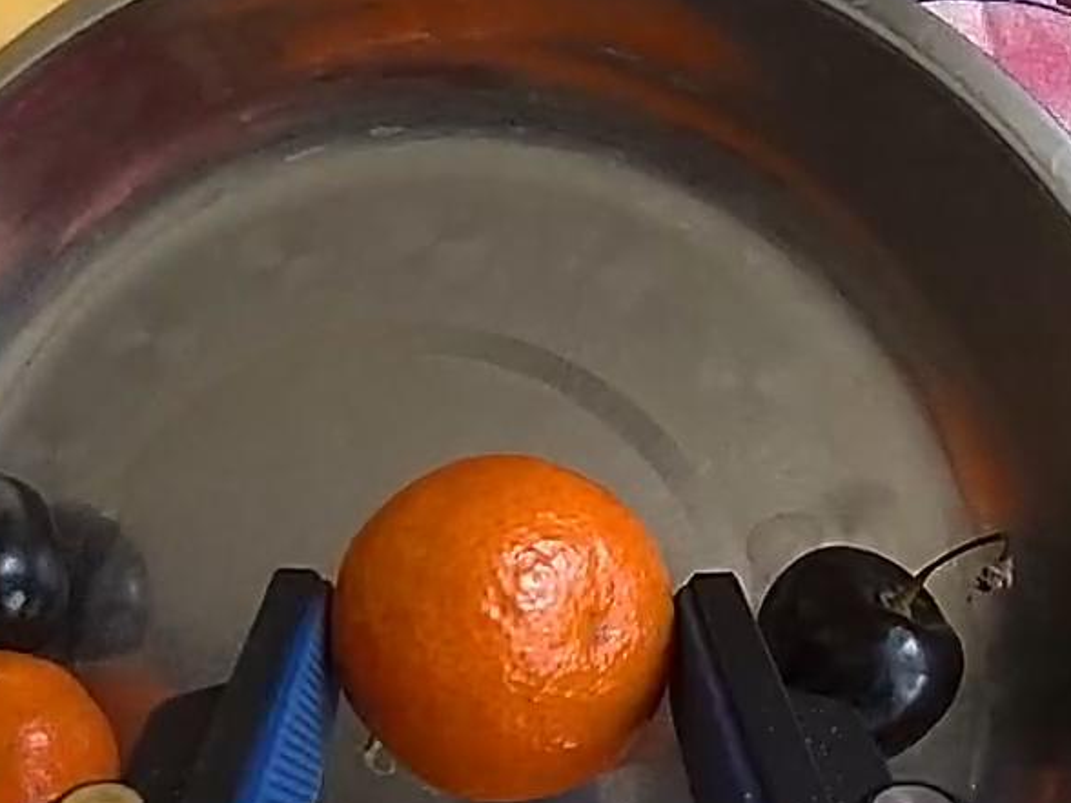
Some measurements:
Do you know how wide the big orange at (505, 603) is? Reply in plain English. -> To fit around the big orange at (505, 603), the fingers should spread 0.035 m.
Which of the big orange at (505, 603) or the steel bowl is the shorter distance from the camera? Reply in plain English. -> Of the big orange at (505, 603) and the steel bowl, the lower depth value goes to the big orange.
